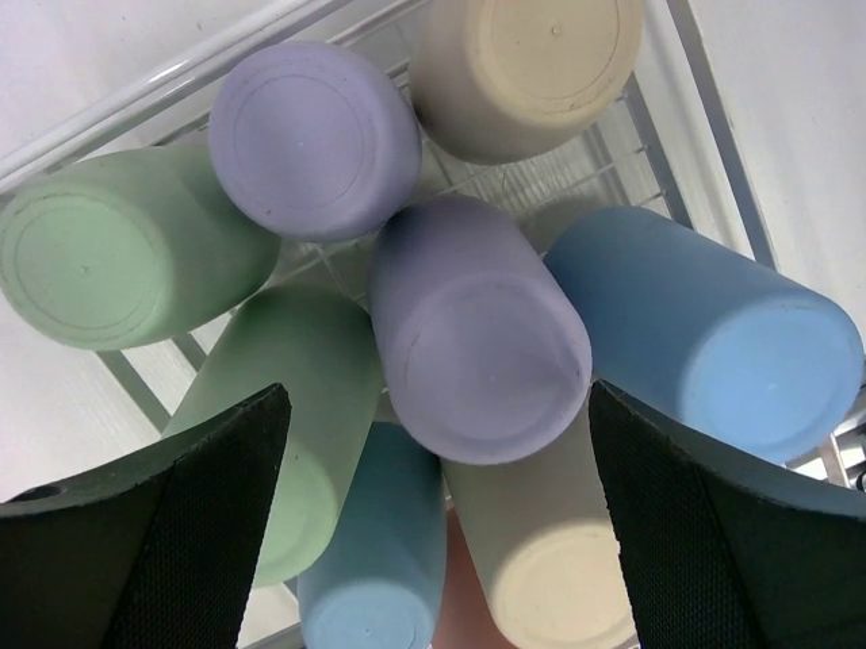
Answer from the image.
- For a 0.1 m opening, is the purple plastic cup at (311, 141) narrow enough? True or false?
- True.
